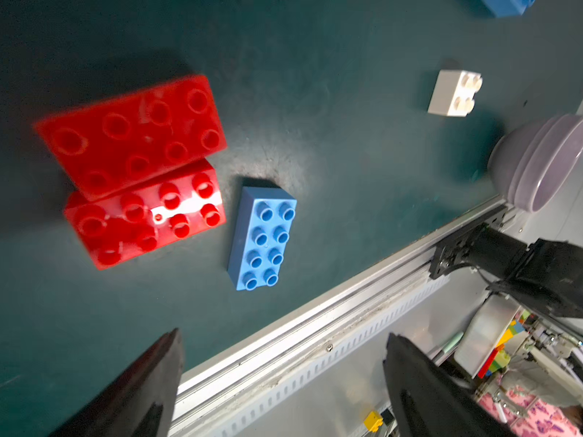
1. How far away from the viewer does the spot at 250,300 sit, in mm?
Estimated at 202 millimetres.
2. how far away is the spot at 214,80 from the camera in this shot
Measure in mm.
That's 121 millimetres.
3. distance camera the spot at 350,414
Measure in mm.
Estimated at 483 millimetres.
4. Checking: how far is the spot at 350,414 from the spot at 229,158, in mm?
Looks like 538 millimetres.
